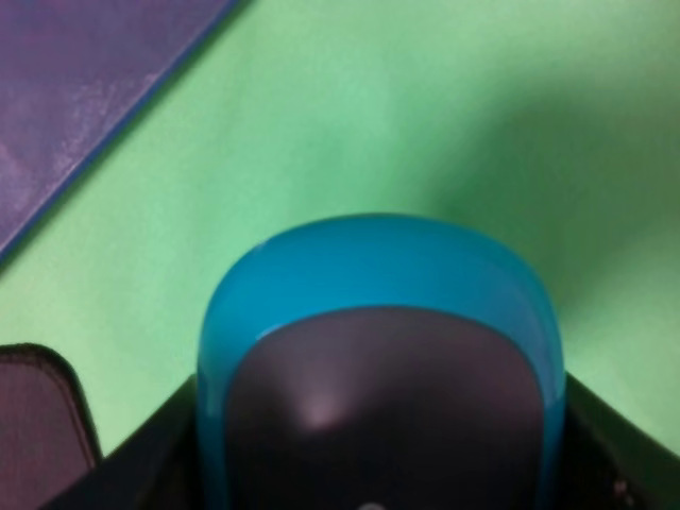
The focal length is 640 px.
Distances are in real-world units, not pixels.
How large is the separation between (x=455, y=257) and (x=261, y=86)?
124mm

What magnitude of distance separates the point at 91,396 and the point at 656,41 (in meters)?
0.217

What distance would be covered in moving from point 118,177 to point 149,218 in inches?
0.61

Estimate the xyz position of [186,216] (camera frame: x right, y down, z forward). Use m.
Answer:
(-0.051, -0.014, 0.207)

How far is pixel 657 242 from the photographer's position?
8.49 inches

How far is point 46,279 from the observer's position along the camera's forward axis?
0.698ft

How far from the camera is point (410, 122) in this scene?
0.663 feet

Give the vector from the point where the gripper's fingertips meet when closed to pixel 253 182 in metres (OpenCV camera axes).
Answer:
(-0.033, -0.055, 0.081)

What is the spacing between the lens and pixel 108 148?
0.200m

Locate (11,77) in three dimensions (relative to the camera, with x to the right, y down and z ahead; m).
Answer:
(-0.099, -0.054, 0.192)

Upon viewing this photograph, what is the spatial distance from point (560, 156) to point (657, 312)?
65mm

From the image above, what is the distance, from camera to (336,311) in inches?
3.32

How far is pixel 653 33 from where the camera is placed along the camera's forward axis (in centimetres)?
19.7

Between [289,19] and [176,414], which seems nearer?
[176,414]

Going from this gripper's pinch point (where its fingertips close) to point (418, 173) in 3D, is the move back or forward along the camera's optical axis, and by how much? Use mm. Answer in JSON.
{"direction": "forward", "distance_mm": 83}

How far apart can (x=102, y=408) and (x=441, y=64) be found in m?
0.162

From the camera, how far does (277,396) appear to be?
8.4 cm

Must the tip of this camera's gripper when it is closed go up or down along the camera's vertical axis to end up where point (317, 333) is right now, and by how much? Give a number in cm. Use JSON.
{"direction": "up", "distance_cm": 2.0}

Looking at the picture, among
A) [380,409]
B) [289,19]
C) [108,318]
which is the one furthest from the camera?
[108,318]

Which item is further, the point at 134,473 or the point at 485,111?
the point at 485,111

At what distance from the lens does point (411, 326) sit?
0.084 metres

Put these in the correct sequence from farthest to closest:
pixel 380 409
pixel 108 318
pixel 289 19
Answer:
1. pixel 108 318
2. pixel 289 19
3. pixel 380 409

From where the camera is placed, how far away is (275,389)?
3.32 inches

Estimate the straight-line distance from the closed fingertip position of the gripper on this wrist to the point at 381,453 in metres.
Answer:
0.041

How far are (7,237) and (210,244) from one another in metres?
0.063

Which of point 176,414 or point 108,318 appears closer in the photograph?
point 176,414

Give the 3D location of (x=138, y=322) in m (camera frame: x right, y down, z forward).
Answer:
(-0.070, 0.021, 0.218)
